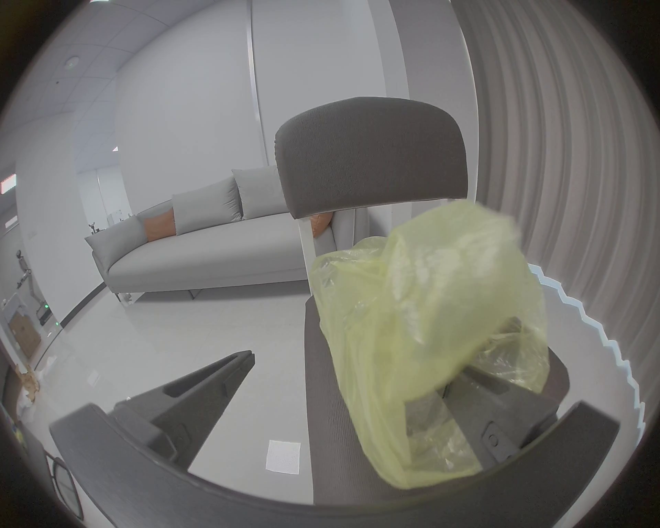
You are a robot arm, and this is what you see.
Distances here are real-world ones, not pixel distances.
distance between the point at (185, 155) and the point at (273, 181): 43.4 inches
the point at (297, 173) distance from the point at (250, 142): 58.8 inches
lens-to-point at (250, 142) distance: 50.2 inches
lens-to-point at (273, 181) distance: 46.2 inches
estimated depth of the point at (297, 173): 10.9 inches
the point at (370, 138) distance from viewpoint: 10.3 inches
